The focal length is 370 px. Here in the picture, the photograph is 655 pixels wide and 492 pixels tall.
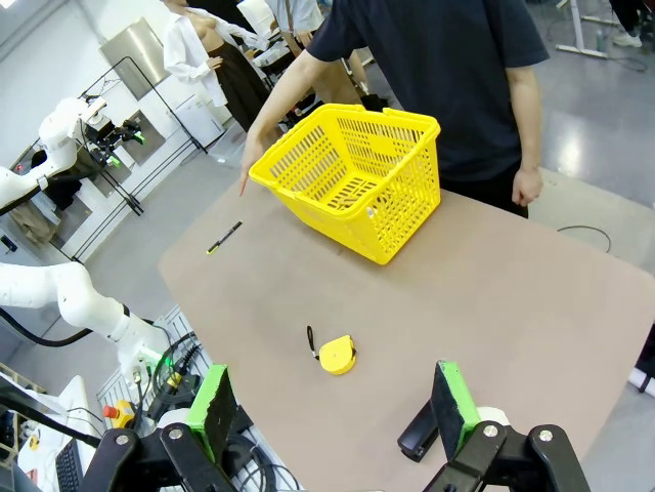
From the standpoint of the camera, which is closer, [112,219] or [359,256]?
[359,256]

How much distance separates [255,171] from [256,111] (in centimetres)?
168.3

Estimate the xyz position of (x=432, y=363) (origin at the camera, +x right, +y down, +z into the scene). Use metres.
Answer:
(0.162, 0.170, 0.540)

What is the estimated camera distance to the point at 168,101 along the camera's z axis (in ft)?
12.930

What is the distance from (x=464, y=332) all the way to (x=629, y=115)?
237.6 cm

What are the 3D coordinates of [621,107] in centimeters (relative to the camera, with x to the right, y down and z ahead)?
(200.3, -99.5, 180.3)

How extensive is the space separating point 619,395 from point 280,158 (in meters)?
0.785

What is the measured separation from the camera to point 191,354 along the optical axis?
0.983 meters

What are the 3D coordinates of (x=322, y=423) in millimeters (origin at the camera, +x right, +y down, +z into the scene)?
(-8, 274, 554)

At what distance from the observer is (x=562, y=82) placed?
7.210ft

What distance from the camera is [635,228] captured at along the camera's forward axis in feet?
4.418

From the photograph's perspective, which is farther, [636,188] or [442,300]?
[636,188]

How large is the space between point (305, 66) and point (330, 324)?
637mm

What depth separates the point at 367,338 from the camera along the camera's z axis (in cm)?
61.9

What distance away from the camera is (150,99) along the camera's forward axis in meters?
3.830

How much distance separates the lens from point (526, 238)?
0.592 metres

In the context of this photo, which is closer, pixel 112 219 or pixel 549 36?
pixel 549 36

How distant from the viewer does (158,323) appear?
3.800ft

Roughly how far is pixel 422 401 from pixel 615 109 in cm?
252.4

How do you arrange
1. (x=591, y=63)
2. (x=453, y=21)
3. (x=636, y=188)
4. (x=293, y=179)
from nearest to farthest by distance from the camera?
(x=453, y=21), (x=293, y=179), (x=636, y=188), (x=591, y=63)

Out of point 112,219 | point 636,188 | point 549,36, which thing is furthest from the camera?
point 112,219

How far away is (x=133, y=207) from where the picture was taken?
4052 millimetres

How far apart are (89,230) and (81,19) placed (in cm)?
260.9
